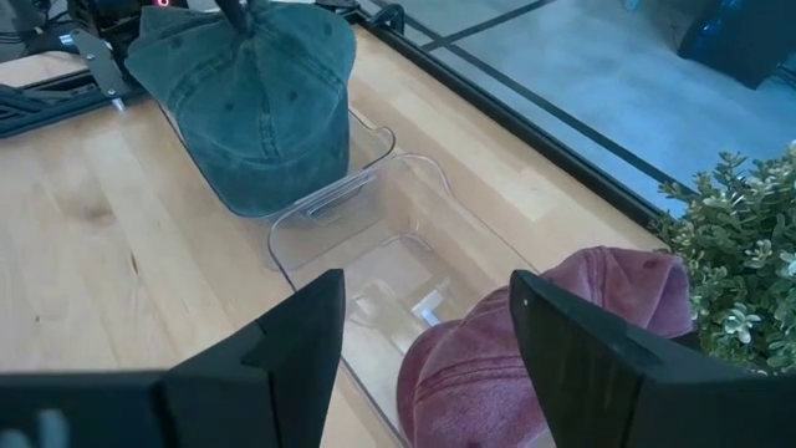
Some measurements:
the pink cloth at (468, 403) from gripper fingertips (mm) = 99
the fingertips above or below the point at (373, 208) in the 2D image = below
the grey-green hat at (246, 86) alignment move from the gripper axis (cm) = left 12.9; up 4.7
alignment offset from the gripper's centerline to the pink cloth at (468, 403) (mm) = right 22; down 84
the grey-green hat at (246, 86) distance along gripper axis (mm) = 242
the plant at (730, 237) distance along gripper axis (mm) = 151
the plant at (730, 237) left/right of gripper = right
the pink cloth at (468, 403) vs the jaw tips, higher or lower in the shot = lower
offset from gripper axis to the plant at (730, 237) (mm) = right 211; down 45
